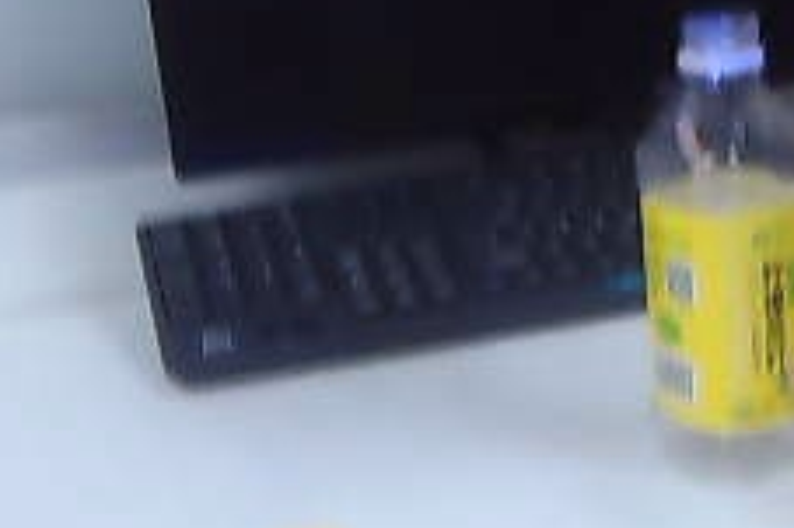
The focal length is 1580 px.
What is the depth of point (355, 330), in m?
0.754
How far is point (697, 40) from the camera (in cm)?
57.4
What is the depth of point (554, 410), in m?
0.682
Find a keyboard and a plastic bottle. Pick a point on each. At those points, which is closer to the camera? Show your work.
Keyboard: at (519, 239), depth ~ 82.8 cm
Plastic bottle: at (729, 159), depth ~ 56.9 cm
Compare the depths: 56.9 < 82.8
Closer to the camera: plastic bottle
